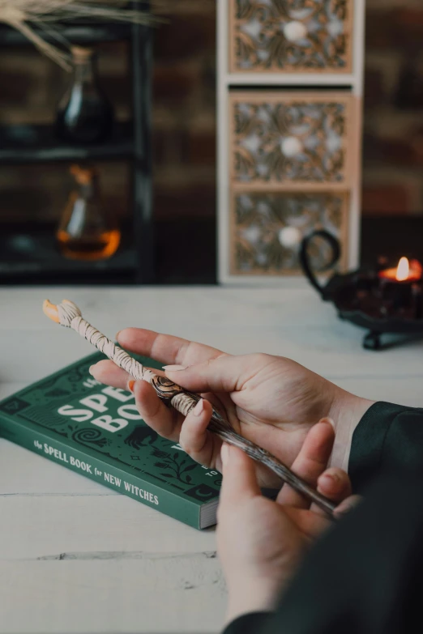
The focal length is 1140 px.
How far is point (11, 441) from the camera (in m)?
1.14
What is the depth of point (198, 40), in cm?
172.5
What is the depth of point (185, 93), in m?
1.76
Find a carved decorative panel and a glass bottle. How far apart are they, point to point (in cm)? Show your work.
Carved decorative panel: at (290, 138), depth ~ 148.4 cm
Glass bottle: at (84, 104), depth ~ 150.4 cm
Difference in the image plane ~ 27.5 cm
Depth difference = 150.4 - 148.4 = 2.0 cm
Straight-line distance = sqrt(difference in the image plane**2 + depth difference**2) = sqrt(27.5**2 + 2.0**2) = 27.6 cm
